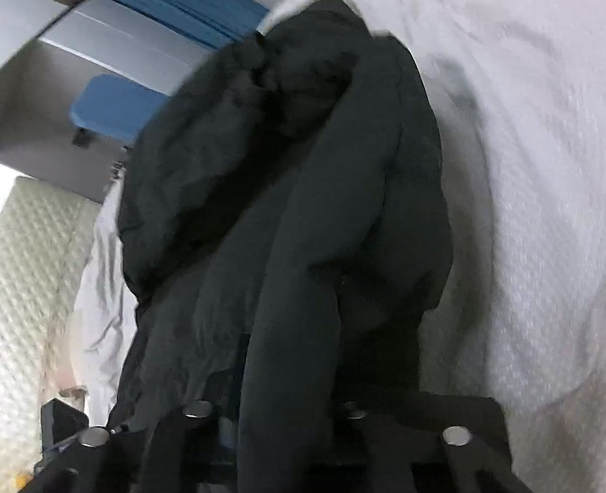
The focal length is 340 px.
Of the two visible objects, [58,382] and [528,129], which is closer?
[528,129]

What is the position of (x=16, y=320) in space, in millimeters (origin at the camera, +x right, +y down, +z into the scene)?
(-999, 255, 855)

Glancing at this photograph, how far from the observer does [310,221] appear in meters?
0.114

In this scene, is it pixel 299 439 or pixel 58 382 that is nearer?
pixel 299 439

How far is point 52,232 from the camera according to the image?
1.086 metres

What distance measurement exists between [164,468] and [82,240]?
1420 mm

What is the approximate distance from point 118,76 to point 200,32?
2.773 ft

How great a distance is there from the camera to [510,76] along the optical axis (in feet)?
0.572

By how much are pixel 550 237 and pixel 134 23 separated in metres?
2.091

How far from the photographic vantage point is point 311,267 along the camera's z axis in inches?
4.12

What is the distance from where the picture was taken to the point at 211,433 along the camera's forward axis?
79mm

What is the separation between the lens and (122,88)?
3.801ft

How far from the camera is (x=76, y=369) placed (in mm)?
761

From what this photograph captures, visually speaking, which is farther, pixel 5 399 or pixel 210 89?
pixel 5 399

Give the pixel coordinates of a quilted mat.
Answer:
(14, 309)

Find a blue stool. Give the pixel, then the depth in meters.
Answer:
(118, 109), 1.105 meters

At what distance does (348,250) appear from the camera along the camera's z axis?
4.34 inches

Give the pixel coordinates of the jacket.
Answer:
(299, 218)

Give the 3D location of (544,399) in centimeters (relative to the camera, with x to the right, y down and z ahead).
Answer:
(11.7, 7.0, 11.9)

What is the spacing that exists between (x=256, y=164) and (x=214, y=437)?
0.901ft

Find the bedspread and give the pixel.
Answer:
[574,164]
